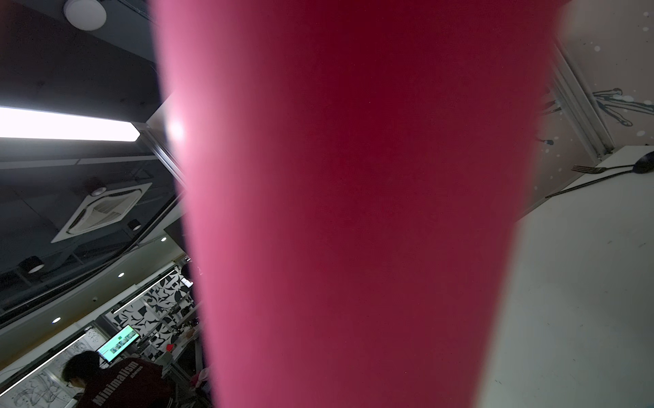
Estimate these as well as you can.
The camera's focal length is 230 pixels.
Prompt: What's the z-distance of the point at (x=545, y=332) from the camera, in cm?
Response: Roughly 40.4 cm.

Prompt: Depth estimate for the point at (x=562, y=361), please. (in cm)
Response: Its depth is about 36.0 cm.

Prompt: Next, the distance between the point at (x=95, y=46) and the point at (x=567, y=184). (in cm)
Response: Best guess: 352.6 cm.

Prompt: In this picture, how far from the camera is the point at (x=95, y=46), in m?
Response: Roughly 2.171 m.

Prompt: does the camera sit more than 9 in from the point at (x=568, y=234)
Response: yes

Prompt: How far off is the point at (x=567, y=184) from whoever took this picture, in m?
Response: Around 0.658 m.

